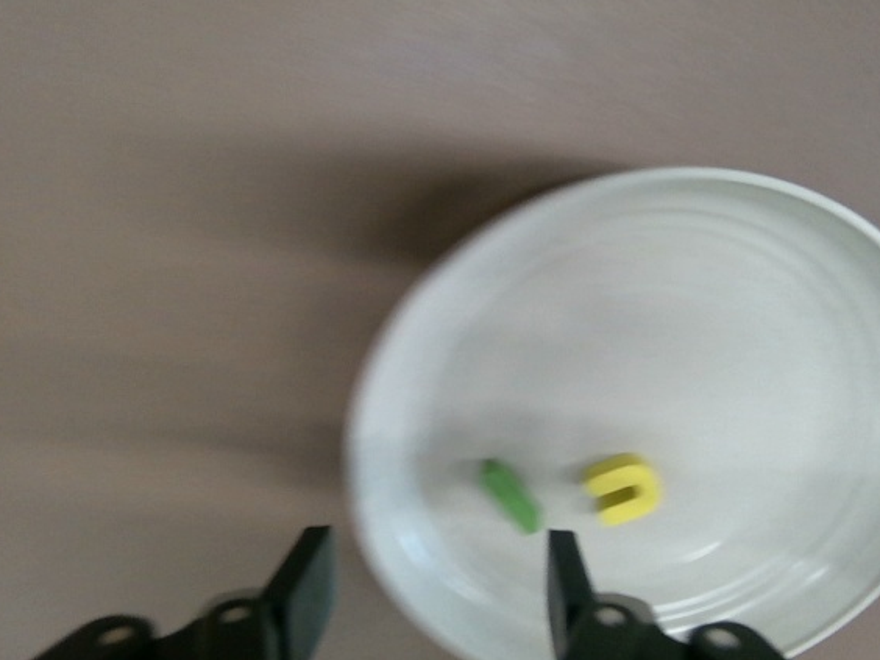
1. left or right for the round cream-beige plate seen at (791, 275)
right
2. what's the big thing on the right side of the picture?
a white plate
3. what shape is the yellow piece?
a curved u shape
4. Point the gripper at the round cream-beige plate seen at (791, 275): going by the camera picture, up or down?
up
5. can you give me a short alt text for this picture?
robot gripper over small colorful pieces
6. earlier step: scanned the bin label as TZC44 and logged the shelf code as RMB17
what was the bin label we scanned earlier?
the bin label was TZC44.
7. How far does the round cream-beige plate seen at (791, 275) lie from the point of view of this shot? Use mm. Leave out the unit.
193
